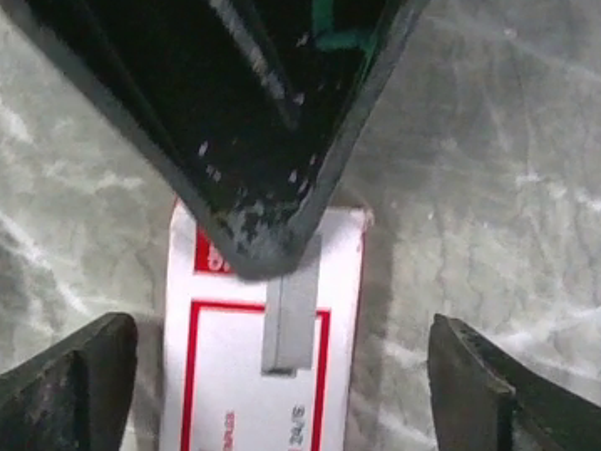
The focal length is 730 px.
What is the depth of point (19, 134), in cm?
15.0
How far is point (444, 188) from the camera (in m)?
0.154
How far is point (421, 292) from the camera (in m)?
0.156
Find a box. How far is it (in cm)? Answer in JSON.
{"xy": [256, 359], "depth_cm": 14.2}
